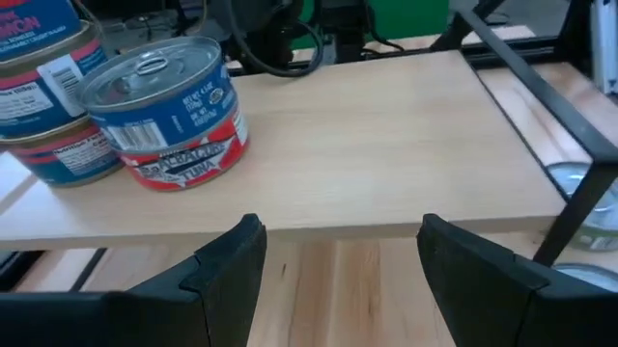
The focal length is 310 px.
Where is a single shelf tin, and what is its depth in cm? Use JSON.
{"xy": [165, 110], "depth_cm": 15.3}
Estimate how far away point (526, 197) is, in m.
0.148
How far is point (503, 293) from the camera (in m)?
0.065
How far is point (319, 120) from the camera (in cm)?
22.4
